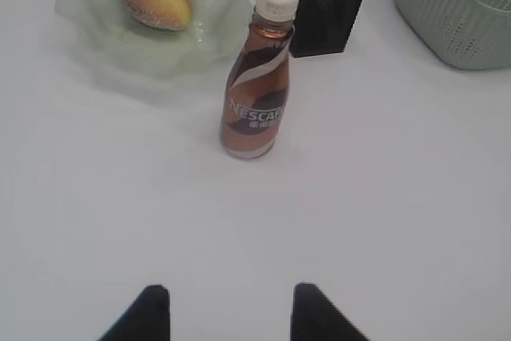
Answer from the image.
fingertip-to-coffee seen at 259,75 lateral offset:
right by 27 mm
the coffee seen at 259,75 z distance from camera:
404 mm
